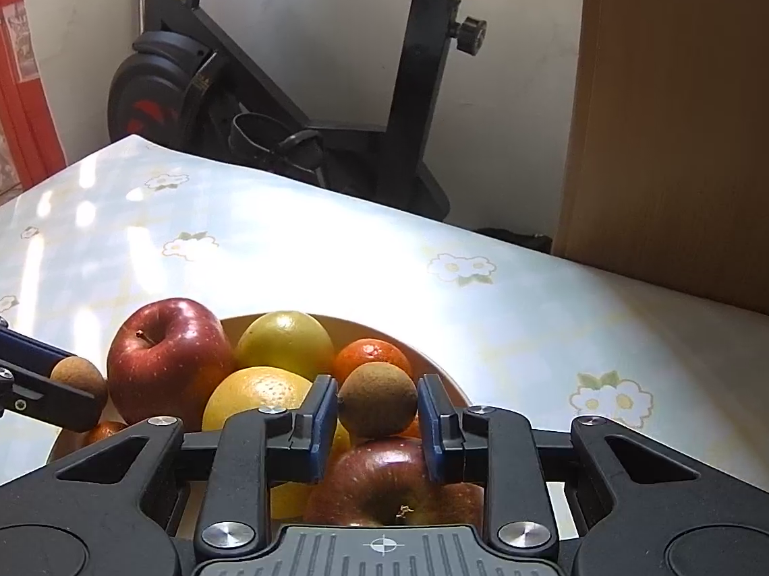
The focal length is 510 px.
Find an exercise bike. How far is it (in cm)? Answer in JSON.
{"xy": [189, 89], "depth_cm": 86.7}
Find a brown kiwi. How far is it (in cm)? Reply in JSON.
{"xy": [376, 402], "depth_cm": 14.4}
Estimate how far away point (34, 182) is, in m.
0.76
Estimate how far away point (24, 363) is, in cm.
19.2
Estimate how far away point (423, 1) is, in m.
0.62
